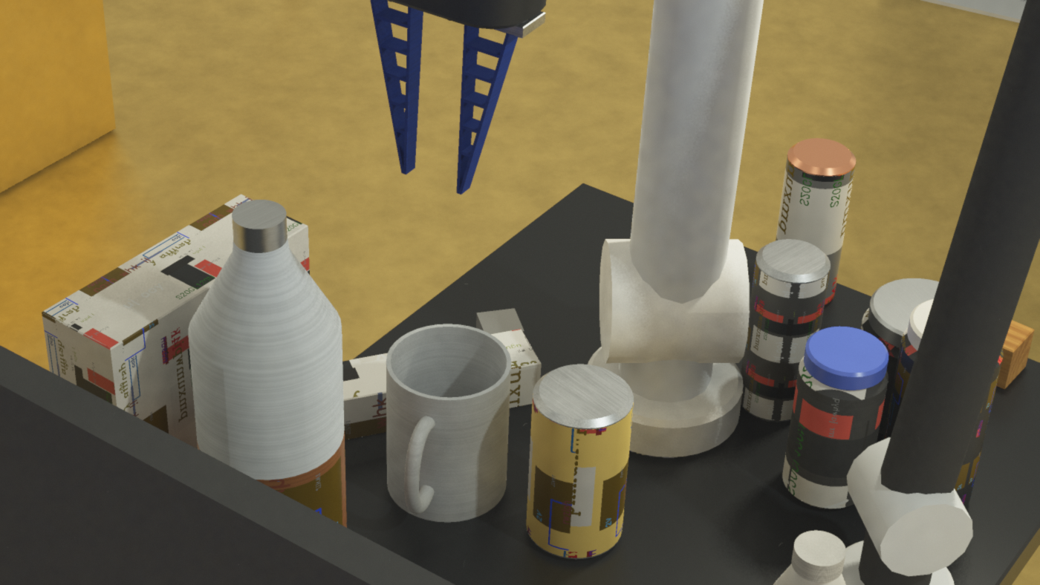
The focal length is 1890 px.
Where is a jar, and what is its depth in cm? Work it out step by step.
Location: (834, 413)
Edges: (822, 507), (850, 328)
Size in pixels = sqrt((850 - 822)^2 + (507 - 328)^2) = 181 px
True size: about 12.9 cm
Depth = focal length * true size / size in pixels = 1890 * 12.9 / 181 = 134.7 cm
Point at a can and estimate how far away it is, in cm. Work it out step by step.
Location: (579, 460)
Edges: (575, 558), (584, 364)
Size in pixels = sqrt((584 - 575)^2 + (558 - 364)^2) = 194 px
True size: about 13.3 cm
Depth = focal length * true size / size in pixels = 1890 * 13.3 / 194 = 129.6 cm
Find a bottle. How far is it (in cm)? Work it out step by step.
Location: (271, 367)
Edges: (191, 366), (342, 362)
Size in pixels = sqrt((342 - 191)^2 + (366 - 362)^2) = 151 px
True size: about 8.6 cm
Depth = focal length * true size / size in pixels = 1890 * 8.6 / 151 = 107.6 cm
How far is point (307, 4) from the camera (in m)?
3.252
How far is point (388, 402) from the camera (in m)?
1.283
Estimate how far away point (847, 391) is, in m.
1.267
